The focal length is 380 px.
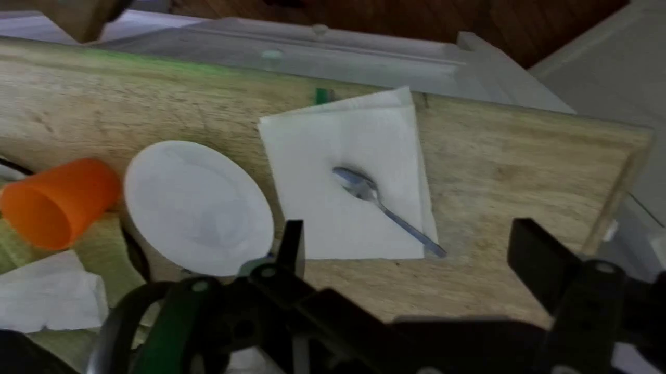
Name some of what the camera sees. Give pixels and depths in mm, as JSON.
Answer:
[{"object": "paper sheet", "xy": [312, 228], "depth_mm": 416}, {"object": "spoon", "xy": [396, 218], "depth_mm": 389}, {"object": "orange cup", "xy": [89, 192], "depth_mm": 389}, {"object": "wooden table", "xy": [520, 171], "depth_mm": 350}, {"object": "white plate", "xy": [200, 208], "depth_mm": 423}]

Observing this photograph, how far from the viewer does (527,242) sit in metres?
0.15

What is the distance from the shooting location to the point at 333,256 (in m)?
0.43

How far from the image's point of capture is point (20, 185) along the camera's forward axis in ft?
1.16

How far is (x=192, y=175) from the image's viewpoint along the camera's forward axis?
1.318 feet

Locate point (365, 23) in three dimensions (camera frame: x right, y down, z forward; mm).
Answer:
(100, -551, 1265)

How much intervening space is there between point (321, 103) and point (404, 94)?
0.244 ft

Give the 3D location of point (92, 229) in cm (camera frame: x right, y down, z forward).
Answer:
(-28.2, 4.7, 44.4)

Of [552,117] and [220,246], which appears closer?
[552,117]

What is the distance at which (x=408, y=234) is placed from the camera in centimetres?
39.8

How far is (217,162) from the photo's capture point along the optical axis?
391mm

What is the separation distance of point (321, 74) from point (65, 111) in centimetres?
27.4

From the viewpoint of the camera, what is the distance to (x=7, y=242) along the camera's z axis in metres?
0.43

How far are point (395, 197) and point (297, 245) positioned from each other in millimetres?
261

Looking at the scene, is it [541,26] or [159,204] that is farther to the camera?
[541,26]

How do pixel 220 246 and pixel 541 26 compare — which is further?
pixel 541 26

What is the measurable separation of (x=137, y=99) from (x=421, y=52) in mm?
445

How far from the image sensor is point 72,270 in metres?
0.45
